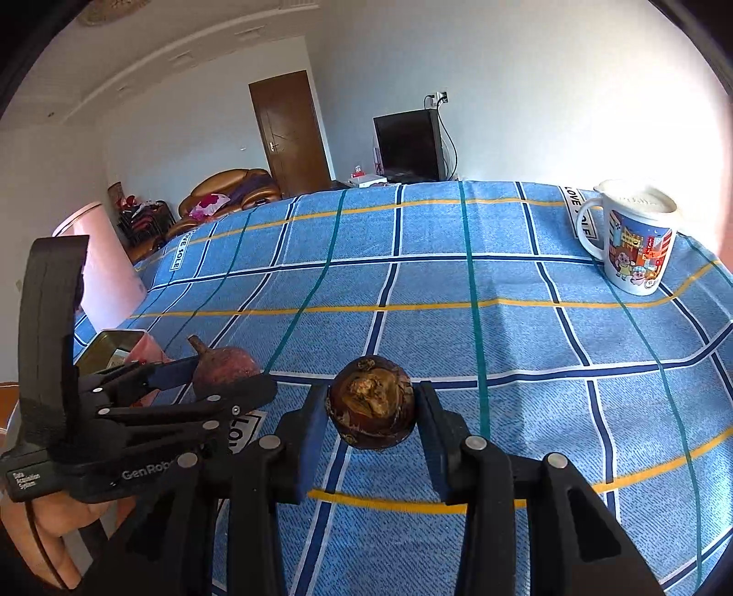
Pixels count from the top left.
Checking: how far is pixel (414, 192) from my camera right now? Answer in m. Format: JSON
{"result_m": 0.324}
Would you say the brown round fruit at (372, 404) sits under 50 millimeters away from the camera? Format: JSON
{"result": false}
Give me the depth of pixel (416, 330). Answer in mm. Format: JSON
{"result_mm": 211}
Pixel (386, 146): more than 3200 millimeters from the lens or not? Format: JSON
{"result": false}
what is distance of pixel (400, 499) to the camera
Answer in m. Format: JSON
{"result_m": 0.117}
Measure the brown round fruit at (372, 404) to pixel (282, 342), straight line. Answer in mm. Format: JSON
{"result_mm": 146}
